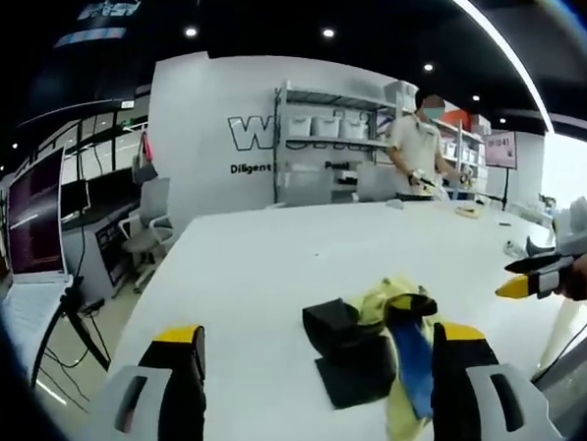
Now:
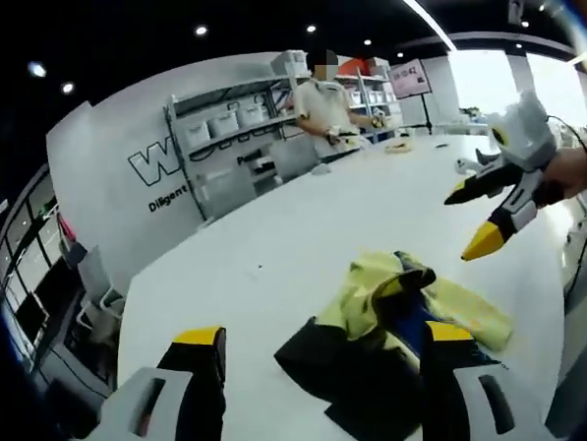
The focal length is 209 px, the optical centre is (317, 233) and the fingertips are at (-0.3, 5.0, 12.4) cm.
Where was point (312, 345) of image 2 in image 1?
[333, 312]
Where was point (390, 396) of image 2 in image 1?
[365, 369]
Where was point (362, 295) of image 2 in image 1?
[381, 297]
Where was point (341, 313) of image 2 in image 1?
[362, 303]
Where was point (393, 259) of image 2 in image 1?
[415, 288]
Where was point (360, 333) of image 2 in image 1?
[368, 321]
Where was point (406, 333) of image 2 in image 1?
[398, 336]
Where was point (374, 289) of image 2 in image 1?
[390, 297]
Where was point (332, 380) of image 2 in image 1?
[334, 341]
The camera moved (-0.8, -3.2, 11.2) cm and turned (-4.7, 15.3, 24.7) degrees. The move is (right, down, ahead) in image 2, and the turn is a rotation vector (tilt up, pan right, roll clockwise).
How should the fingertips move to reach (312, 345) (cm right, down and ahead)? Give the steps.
In image 1: (333, 312)
Lens distortion: too large to triangulate
Depth ~ 21.9 cm
Right of the camera ~ -0.7 cm
Down from the camera ~ 13.0 cm
Offset = (right, down, depth) - fingertips = (-0.7, 13.0, 21.9) - (-0.3, 5.0, 12.4) = (-0.4, 8.0, 9.5) cm
Would closing now pinch that exact spot? no
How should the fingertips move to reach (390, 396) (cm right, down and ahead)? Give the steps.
In image 1: (365, 369)
Lens distortion: too large to triangulate
Depth ~ 15.2 cm
Right of the camera ~ 7.3 cm
Down from the camera ~ 16.2 cm
Offset = (right, down, depth) - fingertips = (7.3, 16.2, 15.2) - (-0.3, 5.0, 12.4) = (7.6, 11.2, 2.8) cm
Would closing now pinch that exact spot? no
